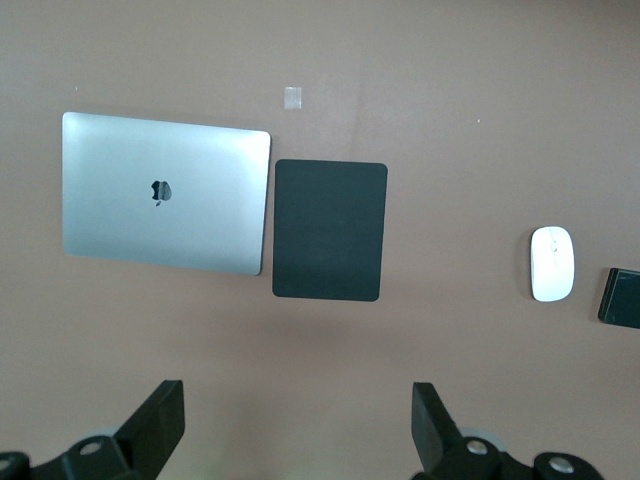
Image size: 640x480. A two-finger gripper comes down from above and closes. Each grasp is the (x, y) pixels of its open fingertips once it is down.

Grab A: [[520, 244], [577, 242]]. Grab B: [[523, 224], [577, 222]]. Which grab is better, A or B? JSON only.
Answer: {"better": "A", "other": "slips"}

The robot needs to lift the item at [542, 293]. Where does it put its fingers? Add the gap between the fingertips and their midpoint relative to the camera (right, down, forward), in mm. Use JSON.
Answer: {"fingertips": [[521, 266], [576, 260]], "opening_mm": 80, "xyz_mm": [334, 28, 570]}

